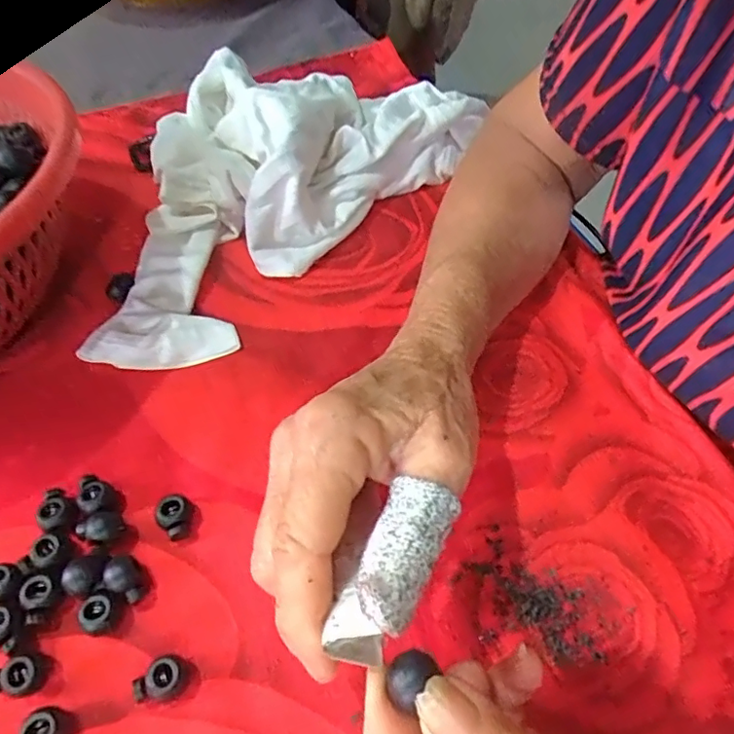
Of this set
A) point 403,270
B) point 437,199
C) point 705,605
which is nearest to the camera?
point 705,605

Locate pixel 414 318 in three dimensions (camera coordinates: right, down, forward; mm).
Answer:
(20, -21, 247)

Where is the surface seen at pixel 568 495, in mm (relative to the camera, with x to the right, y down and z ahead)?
(89, 57, 253)

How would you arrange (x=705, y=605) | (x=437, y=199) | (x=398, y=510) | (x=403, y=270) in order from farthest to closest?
(x=437, y=199), (x=403, y=270), (x=705, y=605), (x=398, y=510)

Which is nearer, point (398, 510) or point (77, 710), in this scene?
point (398, 510)

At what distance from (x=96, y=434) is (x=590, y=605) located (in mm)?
234

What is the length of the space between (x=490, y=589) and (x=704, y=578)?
89 mm

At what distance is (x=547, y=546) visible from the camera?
244 mm

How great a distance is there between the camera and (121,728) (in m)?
0.207

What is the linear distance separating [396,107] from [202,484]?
283 mm

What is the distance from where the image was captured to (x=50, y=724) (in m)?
0.199

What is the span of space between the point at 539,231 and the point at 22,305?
0.869 ft

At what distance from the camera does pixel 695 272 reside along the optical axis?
0.243 metres

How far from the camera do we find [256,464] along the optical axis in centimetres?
26.8

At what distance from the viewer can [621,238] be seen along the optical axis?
29.7 cm

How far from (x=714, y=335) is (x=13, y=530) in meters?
0.310

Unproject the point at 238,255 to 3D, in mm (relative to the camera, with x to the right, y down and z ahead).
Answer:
(-80, -69, 356)

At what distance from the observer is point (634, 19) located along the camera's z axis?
0.237 metres

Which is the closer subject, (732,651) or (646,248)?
(732,651)

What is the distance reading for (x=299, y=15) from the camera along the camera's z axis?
1.893 ft

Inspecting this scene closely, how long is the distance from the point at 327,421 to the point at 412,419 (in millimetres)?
30

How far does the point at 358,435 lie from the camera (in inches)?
7.37
